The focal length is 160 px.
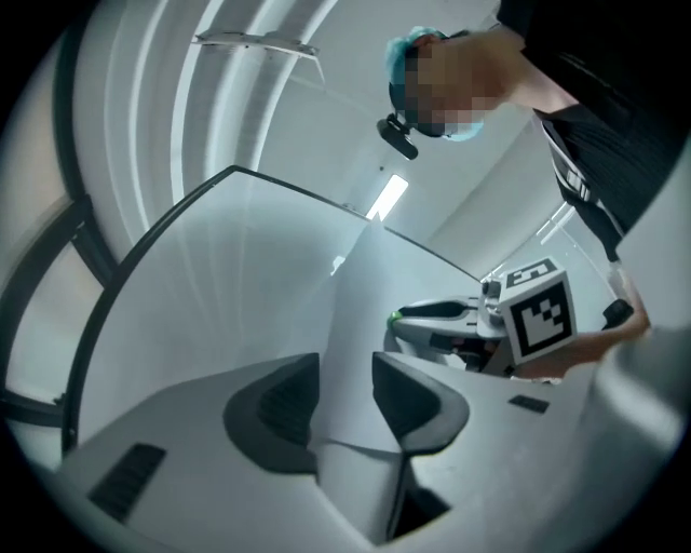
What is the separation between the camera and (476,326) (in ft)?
0.45

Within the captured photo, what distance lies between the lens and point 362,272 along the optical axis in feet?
0.86

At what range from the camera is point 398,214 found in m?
2.33

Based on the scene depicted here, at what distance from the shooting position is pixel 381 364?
0.315 ft

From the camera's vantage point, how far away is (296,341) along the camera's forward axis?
14.8 cm

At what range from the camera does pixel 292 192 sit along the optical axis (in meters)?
0.32

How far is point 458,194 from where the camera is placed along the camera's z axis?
2137 millimetres

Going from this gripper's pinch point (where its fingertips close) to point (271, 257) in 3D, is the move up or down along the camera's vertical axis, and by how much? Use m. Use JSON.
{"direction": "up", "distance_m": 0.076}

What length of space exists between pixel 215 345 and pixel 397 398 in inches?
5.66

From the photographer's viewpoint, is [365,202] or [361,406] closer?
[361,406]

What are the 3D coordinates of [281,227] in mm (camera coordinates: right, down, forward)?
(-102, -75, 236)

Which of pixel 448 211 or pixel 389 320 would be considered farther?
pixel 448 211

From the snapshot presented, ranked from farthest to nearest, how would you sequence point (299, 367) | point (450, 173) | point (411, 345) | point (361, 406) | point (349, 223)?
point (450, 173), point (349, 223), point (411, 345), point (361, 406), point (299, 367)

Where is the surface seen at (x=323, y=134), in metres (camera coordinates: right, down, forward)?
(-0.254, -1.490, 1.392)

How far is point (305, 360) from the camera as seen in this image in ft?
0.31

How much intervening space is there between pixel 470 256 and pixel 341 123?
271.4cm

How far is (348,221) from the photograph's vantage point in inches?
13.79

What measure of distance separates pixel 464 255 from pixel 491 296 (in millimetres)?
2993

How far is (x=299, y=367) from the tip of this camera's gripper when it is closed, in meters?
0.04

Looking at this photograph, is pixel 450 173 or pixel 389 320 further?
pixel 450 173

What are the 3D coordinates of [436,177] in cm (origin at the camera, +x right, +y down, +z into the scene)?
(125.3, -138.0, 192.3)

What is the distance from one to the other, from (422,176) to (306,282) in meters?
2.44

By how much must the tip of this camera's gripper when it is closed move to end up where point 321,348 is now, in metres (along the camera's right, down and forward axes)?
(-0.034, 0.020, 0.045)

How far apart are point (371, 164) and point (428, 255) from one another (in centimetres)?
177.0

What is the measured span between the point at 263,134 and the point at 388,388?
0.76m

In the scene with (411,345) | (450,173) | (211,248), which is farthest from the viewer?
(450,173)

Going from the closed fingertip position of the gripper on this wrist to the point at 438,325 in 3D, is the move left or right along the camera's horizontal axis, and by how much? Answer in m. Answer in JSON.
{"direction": "right", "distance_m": 0.092}
